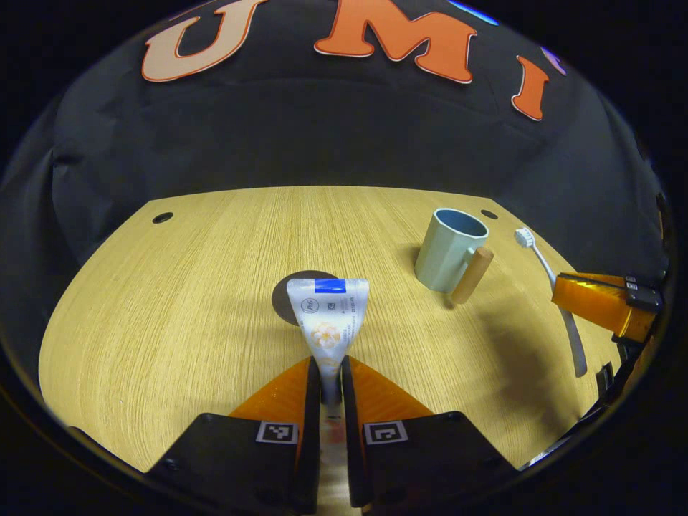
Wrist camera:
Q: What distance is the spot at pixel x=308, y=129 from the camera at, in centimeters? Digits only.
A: 46
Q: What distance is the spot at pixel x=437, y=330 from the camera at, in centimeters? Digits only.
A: 23
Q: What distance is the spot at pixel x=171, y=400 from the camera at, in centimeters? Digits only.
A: 13
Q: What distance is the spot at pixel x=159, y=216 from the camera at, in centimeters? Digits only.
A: 40
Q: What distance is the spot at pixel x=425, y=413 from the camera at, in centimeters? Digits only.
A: 7
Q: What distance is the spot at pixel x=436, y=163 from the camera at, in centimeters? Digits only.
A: 55
